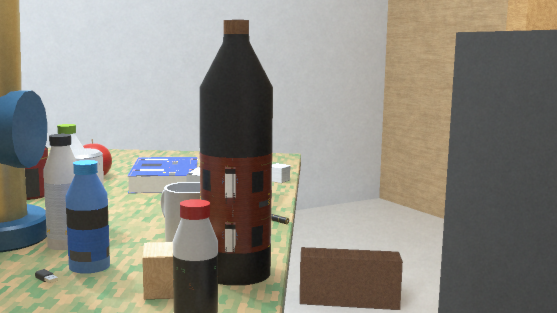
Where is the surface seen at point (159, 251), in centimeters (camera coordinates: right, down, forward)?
(-13.6, 10.9, 72.0)

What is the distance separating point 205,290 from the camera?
628 millimetres

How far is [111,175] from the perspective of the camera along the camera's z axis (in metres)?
1.341

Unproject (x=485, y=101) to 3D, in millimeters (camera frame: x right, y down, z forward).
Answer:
(400, -107, 1290)

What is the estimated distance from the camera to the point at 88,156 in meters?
0.915

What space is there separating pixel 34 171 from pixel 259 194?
0.556 meters

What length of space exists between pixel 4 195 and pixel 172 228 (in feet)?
0.789

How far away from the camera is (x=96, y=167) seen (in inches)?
30.79

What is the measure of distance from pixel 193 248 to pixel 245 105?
0.187 meters

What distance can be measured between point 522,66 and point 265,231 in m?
0.557

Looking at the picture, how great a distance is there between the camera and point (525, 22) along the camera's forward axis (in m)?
2.418

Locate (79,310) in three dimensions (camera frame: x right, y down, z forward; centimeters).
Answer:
(-21.6, 16.8, 67.6)

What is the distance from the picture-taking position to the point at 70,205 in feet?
2.528

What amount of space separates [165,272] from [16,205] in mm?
307

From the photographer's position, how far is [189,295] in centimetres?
62.6

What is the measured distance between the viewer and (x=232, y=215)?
2.442 ft

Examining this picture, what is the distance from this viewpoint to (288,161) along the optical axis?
1526 millimetres
